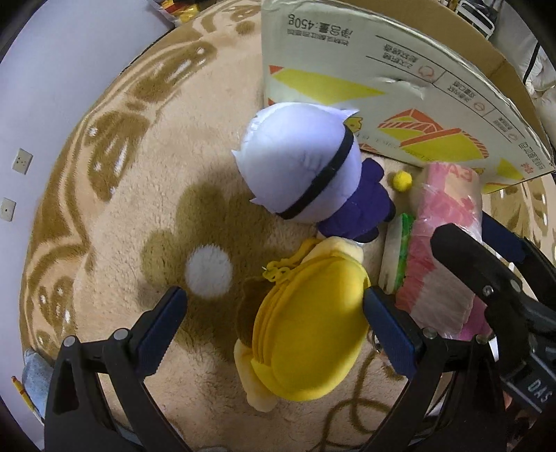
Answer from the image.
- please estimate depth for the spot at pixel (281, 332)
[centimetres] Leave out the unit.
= 8.8
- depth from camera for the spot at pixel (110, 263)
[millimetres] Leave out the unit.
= 131
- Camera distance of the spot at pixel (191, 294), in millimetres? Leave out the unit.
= 130
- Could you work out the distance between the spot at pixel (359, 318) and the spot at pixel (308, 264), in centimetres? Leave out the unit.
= 4.0
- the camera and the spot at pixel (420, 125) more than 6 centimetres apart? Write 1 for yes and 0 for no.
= 1
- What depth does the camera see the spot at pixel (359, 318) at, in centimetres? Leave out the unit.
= 9.7
